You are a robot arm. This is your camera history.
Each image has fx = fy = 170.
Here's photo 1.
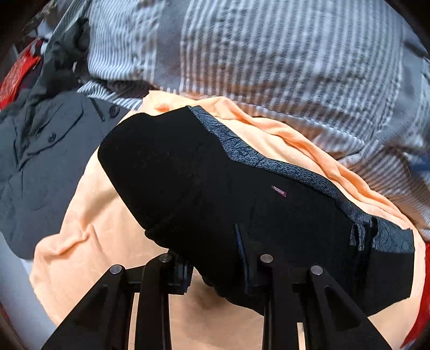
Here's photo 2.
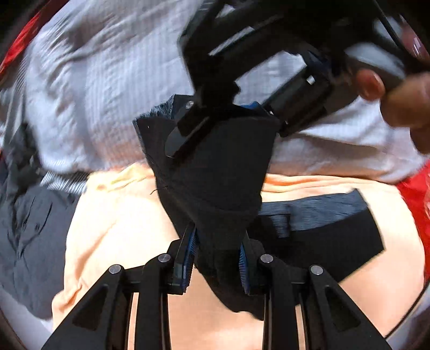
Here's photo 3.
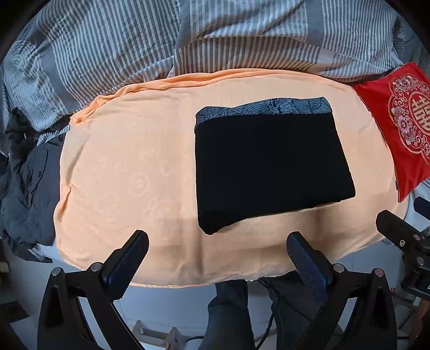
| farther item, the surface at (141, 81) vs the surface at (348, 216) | surface at (141, 81) |
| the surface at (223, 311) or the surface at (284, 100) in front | surface at (284, 100) |
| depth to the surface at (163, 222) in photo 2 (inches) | 11.3 |
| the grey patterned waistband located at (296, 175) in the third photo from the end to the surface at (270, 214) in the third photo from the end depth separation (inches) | 1.0 |
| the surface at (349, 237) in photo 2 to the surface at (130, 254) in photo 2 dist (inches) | 16.2 |
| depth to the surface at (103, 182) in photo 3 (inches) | 12.6 |
